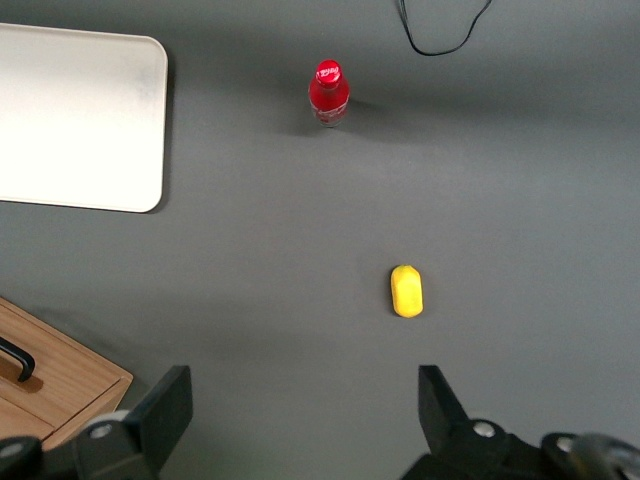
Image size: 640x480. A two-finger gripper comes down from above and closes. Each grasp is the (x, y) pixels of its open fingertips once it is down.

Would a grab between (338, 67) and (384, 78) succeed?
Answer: No

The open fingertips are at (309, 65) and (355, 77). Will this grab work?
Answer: Yes

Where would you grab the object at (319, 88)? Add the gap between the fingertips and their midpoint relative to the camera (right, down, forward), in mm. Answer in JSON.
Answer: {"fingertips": [[304, 65], [347, 106]], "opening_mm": 67, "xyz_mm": [1, -177, 441]}

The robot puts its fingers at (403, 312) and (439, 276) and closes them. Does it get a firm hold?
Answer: No

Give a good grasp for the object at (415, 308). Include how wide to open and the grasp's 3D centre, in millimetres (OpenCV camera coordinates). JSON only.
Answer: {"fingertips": [[384, 292], [423, 287]], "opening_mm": 62, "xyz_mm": [125, 78, 610]}

